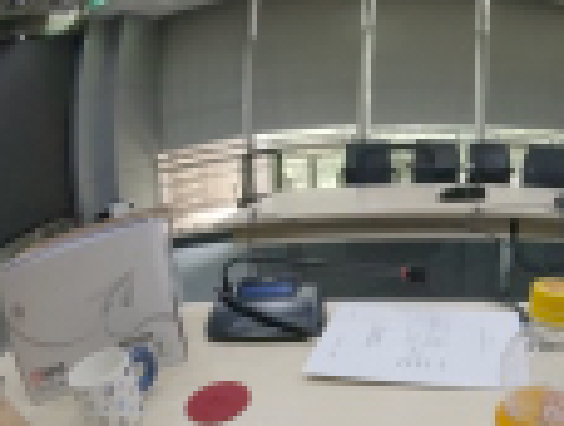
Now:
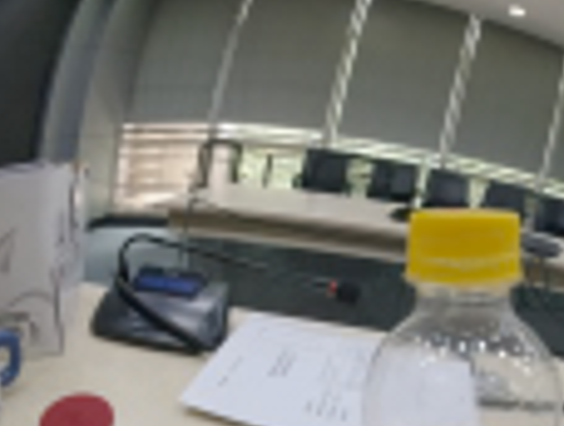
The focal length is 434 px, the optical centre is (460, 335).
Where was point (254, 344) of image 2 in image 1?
[349, 324]
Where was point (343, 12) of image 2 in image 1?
[352, 9]
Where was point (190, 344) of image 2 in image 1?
[298, 333]
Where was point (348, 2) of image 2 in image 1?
out of view
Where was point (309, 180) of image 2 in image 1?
[354, 173]
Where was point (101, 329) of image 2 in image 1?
[216, 335]
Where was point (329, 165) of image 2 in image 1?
[372, 157]
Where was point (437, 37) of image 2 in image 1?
[449, 16]
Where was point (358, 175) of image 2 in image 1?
[402, 163]
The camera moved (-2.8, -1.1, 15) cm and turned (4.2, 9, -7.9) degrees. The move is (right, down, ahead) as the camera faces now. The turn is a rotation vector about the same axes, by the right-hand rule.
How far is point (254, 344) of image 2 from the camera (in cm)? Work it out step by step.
In image 1: (349, 324)
Lens distortion: too large to triangulate
Depth ≈ 46.6 cm
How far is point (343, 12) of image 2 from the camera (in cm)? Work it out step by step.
In image 1: (352, 9)
Lens distortion: too large to triangulate
Depth ≈ 379.2 cm
